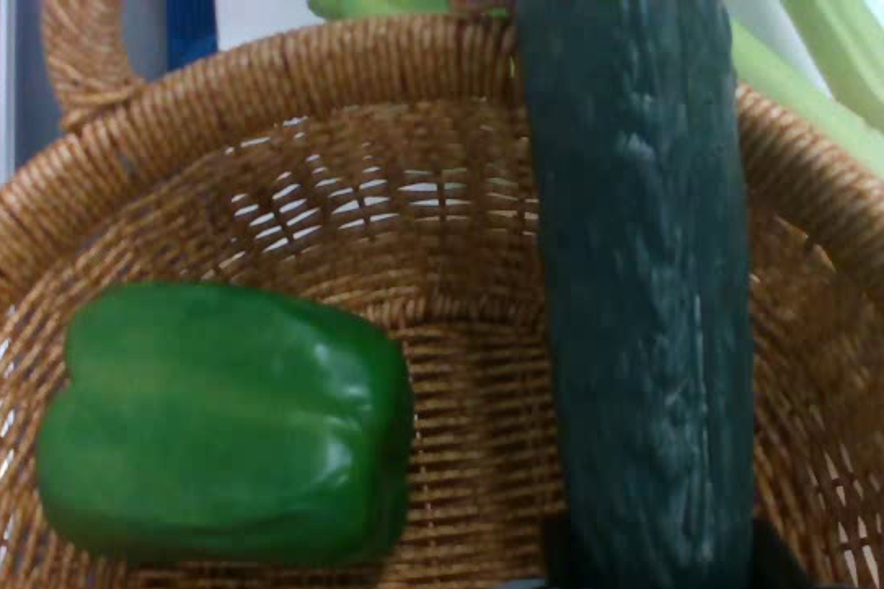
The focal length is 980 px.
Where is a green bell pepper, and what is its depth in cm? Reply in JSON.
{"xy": [222, 425], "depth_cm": 21.7}
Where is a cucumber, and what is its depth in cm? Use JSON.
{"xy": [649, 325], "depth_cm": 14.6}
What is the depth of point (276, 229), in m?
0.273
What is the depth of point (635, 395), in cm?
14.8
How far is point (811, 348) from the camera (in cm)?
23.0
